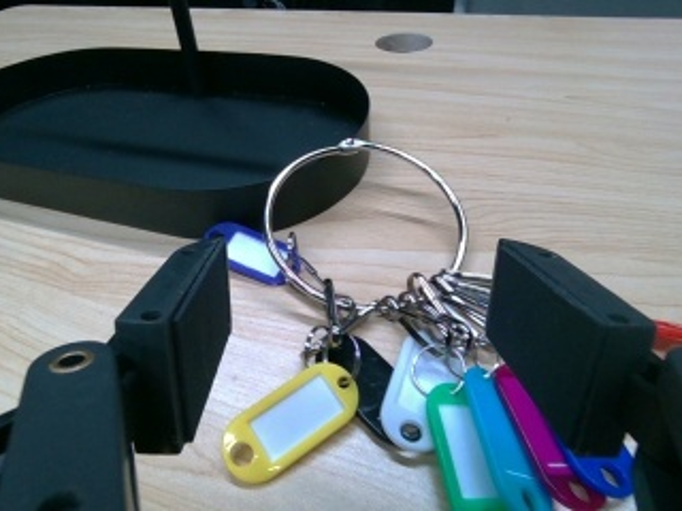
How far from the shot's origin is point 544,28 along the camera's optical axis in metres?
0.411

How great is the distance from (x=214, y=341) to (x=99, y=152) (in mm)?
256

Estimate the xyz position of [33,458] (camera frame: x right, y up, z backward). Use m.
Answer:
(-0.033, -0.022, -0.048)

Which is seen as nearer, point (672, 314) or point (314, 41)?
point (672, 314)

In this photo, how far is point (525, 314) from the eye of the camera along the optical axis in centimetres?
9.0

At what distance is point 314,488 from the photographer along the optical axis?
13.8 cm

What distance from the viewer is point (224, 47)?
429 millimetres

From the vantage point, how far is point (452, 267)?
19.4 centimetres

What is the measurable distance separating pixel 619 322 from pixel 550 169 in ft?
0.670

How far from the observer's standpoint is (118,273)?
0.210 meters

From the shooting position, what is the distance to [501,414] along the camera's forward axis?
143 millimetres

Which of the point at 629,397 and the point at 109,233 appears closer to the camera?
the point at 629,397

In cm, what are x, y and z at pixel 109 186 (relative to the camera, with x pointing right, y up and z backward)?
(-11.1, 3.3, -21.7)

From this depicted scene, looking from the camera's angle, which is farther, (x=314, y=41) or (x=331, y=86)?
(x=314, y=41)

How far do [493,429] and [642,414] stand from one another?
7.4 cm

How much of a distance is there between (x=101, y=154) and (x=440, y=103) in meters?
0.226

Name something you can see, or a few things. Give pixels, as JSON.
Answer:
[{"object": "key ring", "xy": [365, 228]}]

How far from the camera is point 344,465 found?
142 millimetres
